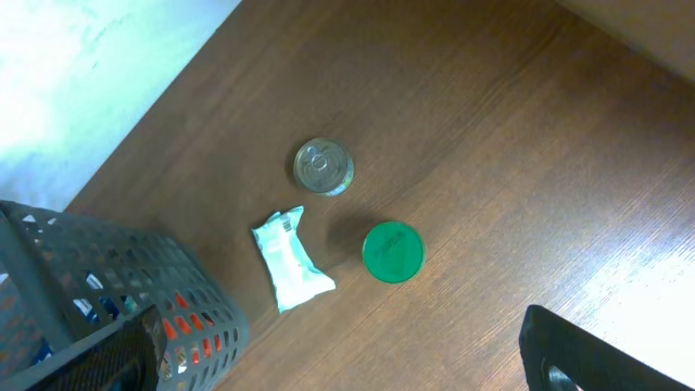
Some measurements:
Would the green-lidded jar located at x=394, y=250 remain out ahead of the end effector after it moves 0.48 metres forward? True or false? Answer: false
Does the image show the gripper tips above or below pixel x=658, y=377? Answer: In the image, the gripper tips are above pixel x=658, y=377.
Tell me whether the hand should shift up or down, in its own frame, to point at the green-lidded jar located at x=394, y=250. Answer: Go down.
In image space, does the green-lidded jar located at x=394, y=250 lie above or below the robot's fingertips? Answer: In the photo, the green-lidded jar located at x=394, y=250 is above the robot's fingertips.
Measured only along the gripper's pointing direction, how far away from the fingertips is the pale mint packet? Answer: 0.293 metres forward.
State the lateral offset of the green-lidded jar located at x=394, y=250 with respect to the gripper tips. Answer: That's 0.052 metres to the right.
